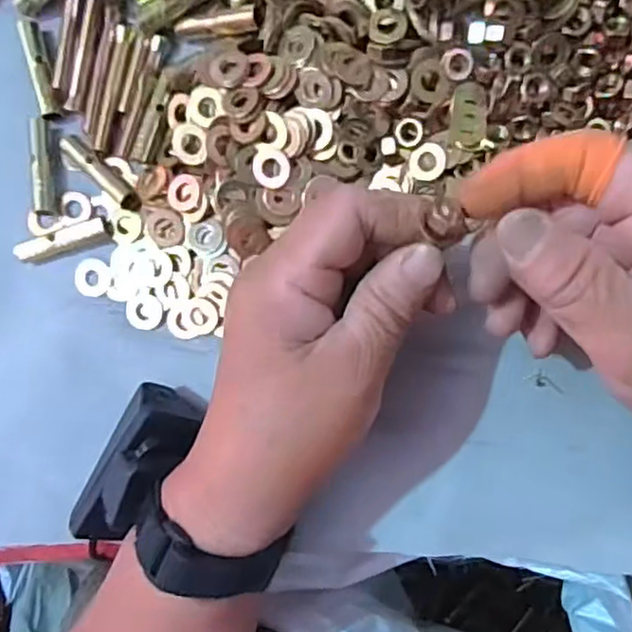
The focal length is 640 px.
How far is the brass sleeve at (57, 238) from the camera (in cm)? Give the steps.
Edge pixels: (14, 255), (110, 227)
Real span ≈ 4.6 cm
Span in the image = √((110 - 14)² + (255 - 227)²) = 100 px
Distance from the camera = focal length · real span / span in the image = 640 · 4.6 / 100 = 29.4 cm
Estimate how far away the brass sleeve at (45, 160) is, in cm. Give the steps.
Edge pixels: (41, 116), (45, 217)
Real span ≈ 4.6 cm
Span in the image = √((45 - 41)² + (217 - 116)²) = 101 px
Distance from the camera = focal length · real span / span in the image = 640 · 4.6 / 101 = 29.1 cm
